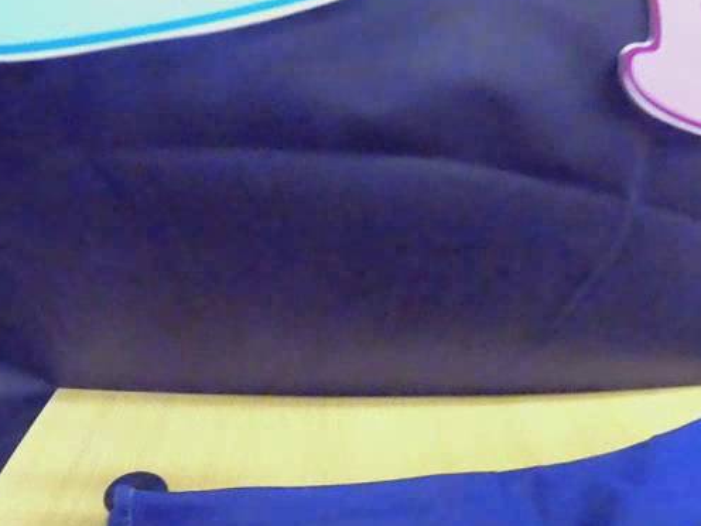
How far from the camera would you say the surface at (248, 427) is?
=> 39.8 cm
Work out how far the surface at (587, 430) is from the camera's viewpoint.
=> 43.9 cm
From the camera, how far is the surface at (156, 471)?
=> 32.5 cm
Order the surface at (149, 454) and the surface at (236, 423) by distance to the camera: which is closest?
=> The surface at (149, 454)
Can you see whether the surface at (657, 395) or the surface at (199, 417) is farther from the camera?
=> The surface at (657, 395)
How far do you reckon the surface at (156, 471) is from the surface at (587, 430)?
=> 46.4 cm
In three-dimensional space, how far apart are the surface at (149, 454) and the surface at (657, 395)?
=> 65.8 cm
